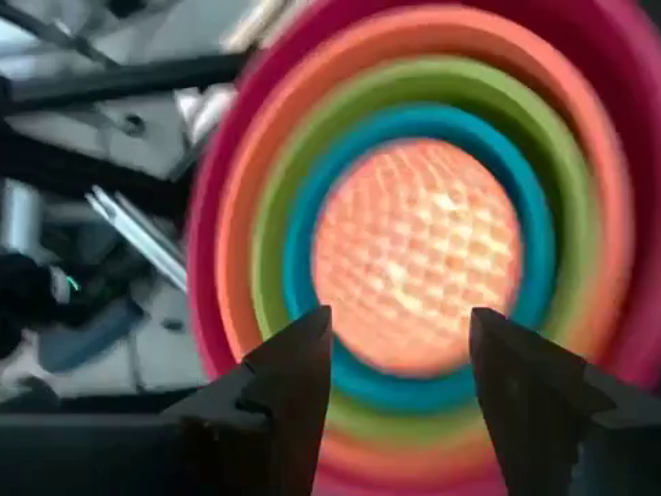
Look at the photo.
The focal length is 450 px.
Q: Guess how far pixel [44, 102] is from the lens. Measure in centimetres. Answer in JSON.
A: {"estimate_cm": 32.4}
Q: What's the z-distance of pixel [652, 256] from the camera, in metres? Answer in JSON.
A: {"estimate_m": 0.150}
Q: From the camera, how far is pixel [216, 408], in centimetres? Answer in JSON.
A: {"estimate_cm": 6.1}
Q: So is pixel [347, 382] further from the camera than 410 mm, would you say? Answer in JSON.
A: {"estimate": false}
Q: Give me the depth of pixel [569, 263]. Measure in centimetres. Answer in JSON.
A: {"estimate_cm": 17.4}
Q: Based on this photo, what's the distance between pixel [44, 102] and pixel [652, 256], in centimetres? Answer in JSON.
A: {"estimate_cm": 37.4}
